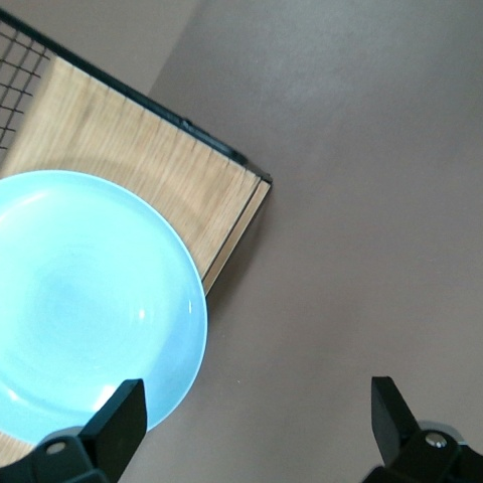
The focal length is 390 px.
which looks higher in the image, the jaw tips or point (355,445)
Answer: The jaw tips
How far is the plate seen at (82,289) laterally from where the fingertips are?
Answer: Left by 123 mm
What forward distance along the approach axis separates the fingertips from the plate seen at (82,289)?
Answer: About 97 mm
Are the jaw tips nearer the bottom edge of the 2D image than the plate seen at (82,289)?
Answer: Yes
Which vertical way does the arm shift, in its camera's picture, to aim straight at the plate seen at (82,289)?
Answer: Up
